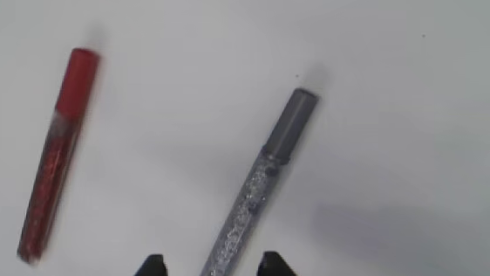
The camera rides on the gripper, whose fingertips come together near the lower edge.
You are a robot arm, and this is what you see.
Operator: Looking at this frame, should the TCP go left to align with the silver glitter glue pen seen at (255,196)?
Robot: no
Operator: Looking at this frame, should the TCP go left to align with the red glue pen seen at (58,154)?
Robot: yes
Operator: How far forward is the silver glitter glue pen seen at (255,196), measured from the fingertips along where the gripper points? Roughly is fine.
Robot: 3in
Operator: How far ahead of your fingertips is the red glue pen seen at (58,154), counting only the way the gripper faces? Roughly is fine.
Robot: 4in
